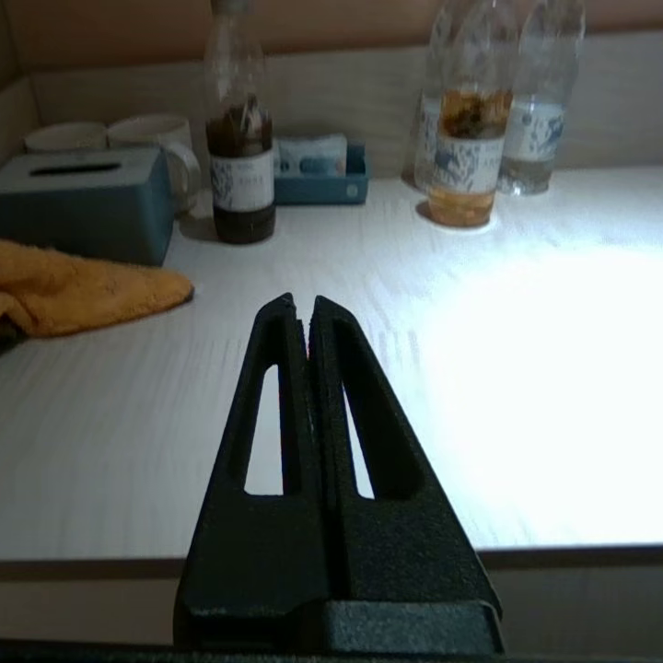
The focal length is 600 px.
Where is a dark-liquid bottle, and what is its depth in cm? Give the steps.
Position in the image: (237, 118)
Opposite edges: (208, 122), (271, 120)
Apparent size = sqrt((271 - 208)**2 + (122 - 120)**2) = 63 px
True size ~ 6.0 cm
Depth = focal length * true size / apparent size = 600 * 6.0 / 63 = 57.1 cm
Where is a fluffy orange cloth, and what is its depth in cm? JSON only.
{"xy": [49, 293], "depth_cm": 49.3}
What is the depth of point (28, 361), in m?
0.474
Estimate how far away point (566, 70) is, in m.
0.606
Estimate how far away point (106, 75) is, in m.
0.664
